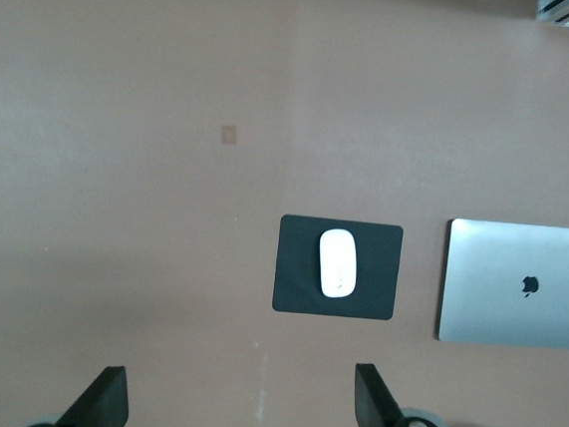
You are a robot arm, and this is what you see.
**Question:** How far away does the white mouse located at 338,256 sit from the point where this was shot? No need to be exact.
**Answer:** 64 cm

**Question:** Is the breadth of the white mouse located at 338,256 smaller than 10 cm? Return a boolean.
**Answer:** true

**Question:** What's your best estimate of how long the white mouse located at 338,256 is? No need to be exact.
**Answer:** 11 cm

